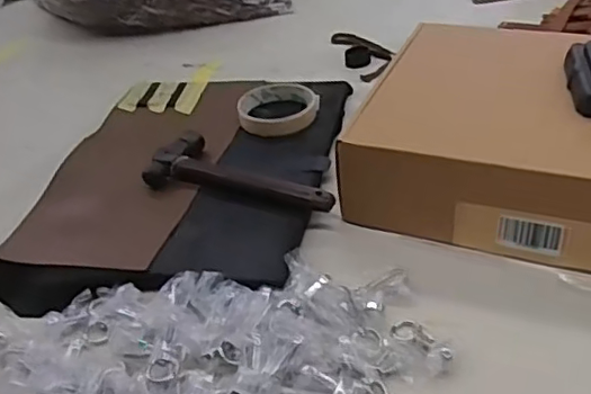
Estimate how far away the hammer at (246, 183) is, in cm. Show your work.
Edge pixels: (143, 171), (335, 198)
Physical size across the line of sight ≈ 18.6 cm
Apparent size = √((335 − 143)² + (198 − 171)²) = 194 px
Focal length ≈ 670 px
Distance = focal length × physical size / apparent size = 670 × 18.6 / 194 = 64.2 cm
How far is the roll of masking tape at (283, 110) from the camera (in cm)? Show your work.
Edge pixels: (237, 114), (319, 106)
Physical size across the line of sight ≈ 9.2 cm
Apparent size = √((319 − 237)² + (114 − 106)²) = 82 px
Distance = focal length × physical size / apparent size = 670 × 9.2 / 82 = 75.2 cm
